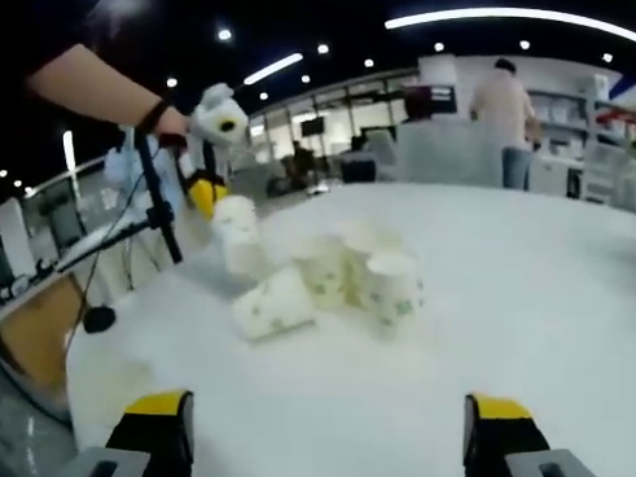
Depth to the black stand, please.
66 cm.
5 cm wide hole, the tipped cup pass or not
No.
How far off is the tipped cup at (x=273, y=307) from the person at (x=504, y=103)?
234 cm.
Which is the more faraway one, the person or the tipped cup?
The person.
